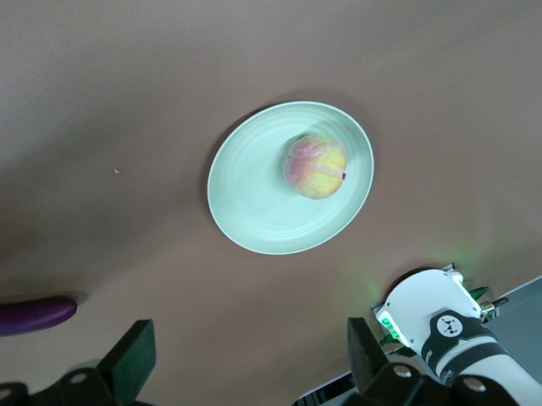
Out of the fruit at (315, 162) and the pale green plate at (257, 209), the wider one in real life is the pale green plate.
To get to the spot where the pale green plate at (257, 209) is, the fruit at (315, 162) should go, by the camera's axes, 69 millimeters left, 53 millimeters down and 86 millimeters forward.
